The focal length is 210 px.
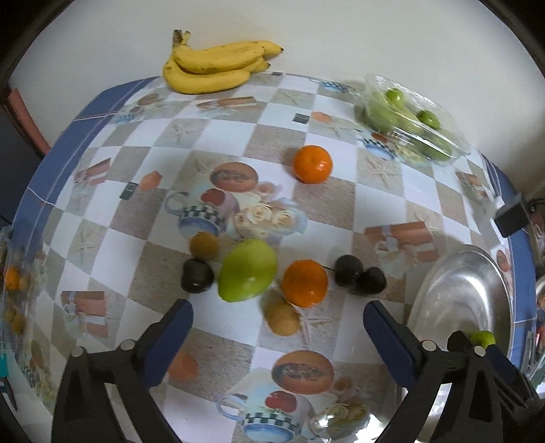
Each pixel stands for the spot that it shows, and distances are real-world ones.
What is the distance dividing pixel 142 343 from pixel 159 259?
133 mm

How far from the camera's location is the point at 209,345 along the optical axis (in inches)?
6.11

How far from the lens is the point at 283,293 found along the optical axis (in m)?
0.175

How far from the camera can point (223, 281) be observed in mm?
148

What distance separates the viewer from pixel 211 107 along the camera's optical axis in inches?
10.39

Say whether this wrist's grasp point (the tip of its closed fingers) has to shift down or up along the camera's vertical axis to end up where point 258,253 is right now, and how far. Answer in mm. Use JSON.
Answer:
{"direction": "up", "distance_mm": 25}

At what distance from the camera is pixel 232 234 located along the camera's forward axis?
0.193m

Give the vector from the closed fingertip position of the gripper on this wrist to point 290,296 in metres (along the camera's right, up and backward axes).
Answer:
(0.011, -0.008, -0.023)

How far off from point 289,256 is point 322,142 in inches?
6.05

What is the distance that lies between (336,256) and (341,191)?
0.075 m

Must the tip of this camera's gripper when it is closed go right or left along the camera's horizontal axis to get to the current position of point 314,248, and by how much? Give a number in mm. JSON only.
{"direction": "right", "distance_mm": 36}

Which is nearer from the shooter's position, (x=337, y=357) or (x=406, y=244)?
(x=337, y=357)

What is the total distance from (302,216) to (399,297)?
0.420ft

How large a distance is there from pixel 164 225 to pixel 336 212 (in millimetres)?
177

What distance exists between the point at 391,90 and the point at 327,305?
357mm

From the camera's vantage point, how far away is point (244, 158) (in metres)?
0.225

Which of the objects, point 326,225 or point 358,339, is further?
point 326,225

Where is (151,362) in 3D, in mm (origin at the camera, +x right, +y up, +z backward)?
(-48, -48, -60)

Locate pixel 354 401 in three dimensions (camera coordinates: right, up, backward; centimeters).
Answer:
(7.0, -14.7, -13.8)

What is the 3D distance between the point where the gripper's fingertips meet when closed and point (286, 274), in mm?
30

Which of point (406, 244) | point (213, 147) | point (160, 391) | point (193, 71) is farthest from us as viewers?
point (193, 71)

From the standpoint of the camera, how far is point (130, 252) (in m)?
0.181

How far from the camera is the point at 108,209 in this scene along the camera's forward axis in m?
0.197

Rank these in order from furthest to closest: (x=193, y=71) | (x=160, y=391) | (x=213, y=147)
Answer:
(x=193, y=71), (x=213, y=147), (x=160, y=391)

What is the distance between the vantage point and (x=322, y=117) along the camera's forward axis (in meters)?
0.261

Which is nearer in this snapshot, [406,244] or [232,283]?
[232,283]

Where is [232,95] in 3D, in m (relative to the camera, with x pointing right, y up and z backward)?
(-0.071, 0.237, -0.279)
